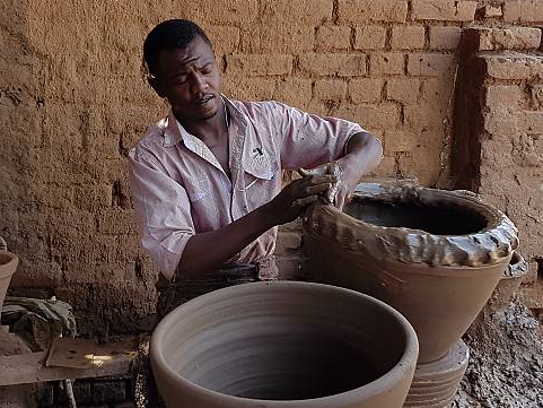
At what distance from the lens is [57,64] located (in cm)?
315

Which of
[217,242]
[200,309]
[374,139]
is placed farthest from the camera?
[374,139]

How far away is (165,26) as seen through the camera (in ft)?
7.74

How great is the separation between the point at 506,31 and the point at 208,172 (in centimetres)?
162

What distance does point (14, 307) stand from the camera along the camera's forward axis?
10.2ft

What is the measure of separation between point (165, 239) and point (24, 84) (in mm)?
1310

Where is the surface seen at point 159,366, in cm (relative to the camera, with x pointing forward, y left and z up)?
(155, 23, -33)

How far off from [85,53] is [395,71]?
1.35 m

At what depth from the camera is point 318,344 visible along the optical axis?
1.92 meters

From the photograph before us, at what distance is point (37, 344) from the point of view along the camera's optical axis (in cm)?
305

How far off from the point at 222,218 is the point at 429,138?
1.38 meters

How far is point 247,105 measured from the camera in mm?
2603

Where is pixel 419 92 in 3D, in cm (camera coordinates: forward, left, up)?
(344, -66, 50)

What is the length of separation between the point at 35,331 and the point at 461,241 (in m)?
1.89

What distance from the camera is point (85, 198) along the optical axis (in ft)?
10.7

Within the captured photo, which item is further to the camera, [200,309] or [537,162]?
[537,162]

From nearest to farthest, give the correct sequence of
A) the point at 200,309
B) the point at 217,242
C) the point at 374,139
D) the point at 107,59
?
the point at 200,309 → the point at 217,242 → the point at 374,139 → the point at 107,59

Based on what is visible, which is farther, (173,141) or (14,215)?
(14,215)

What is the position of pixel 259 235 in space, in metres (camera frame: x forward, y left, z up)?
(2.17, 0.04, -0.09)

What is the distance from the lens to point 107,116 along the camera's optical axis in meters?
3.22

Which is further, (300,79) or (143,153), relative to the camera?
(300,79)

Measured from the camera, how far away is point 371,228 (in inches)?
79.0

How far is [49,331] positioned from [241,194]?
3.85 feet
